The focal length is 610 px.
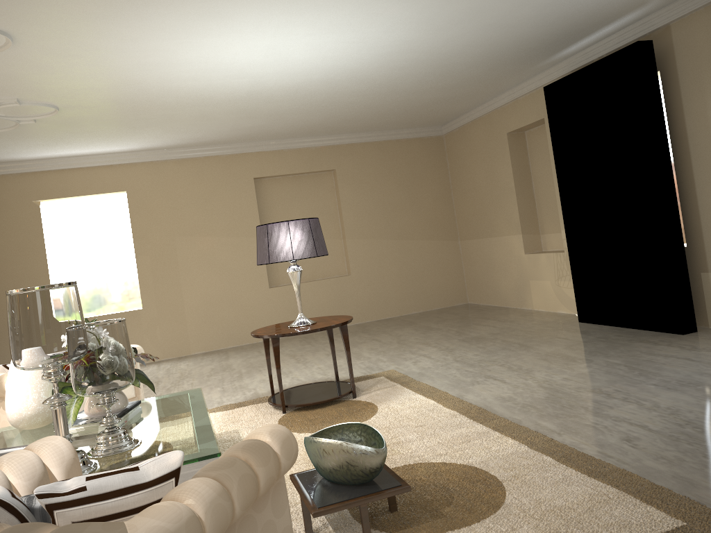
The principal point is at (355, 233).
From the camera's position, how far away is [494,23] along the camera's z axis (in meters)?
4.28

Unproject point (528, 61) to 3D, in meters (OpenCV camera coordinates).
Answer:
(1.53, -1.52, 5.44)

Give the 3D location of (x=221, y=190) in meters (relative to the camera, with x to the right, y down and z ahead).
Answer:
(-1.58, -0.51, 7.23)

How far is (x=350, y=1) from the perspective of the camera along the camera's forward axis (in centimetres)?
353

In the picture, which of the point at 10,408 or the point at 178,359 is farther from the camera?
the point at 178,359

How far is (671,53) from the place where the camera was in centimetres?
450

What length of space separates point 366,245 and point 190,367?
266 cm

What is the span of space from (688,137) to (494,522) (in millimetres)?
3538

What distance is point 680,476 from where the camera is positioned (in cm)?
218

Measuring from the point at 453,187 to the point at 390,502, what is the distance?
20.3ft

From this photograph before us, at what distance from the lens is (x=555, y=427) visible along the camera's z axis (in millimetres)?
2864

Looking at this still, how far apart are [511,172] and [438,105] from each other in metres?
1.09

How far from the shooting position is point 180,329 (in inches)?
276

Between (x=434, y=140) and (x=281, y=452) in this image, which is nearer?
(x=281, y=452)

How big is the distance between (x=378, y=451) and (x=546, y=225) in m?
5.06

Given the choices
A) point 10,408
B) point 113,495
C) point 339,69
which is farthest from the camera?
point 339,69

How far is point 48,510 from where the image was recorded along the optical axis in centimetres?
117

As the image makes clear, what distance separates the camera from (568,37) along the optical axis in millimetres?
4870

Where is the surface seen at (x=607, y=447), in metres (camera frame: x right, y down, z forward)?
(1.04, 0.88, 2.54)

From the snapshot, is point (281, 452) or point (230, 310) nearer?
point (281, 452)

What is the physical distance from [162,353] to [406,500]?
5234 millimetres

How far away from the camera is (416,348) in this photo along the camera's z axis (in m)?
5.38

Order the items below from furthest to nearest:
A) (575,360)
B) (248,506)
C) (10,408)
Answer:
(575,360) > (10,408) > (248,506)
